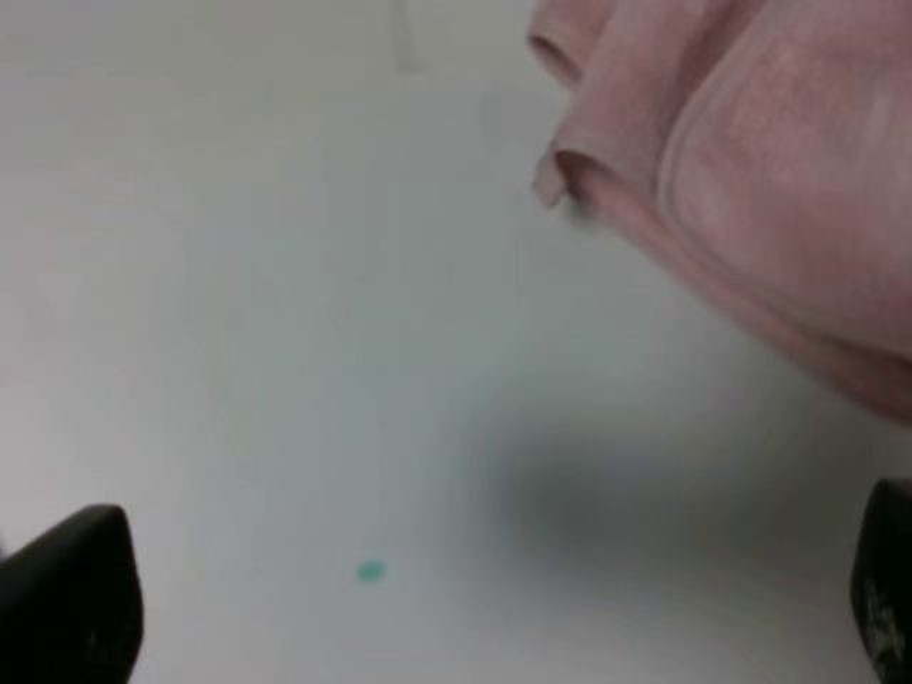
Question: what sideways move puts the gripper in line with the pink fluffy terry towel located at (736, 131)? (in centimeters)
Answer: 8.0 cm to the right

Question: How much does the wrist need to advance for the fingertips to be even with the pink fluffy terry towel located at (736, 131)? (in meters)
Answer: 0.165 m

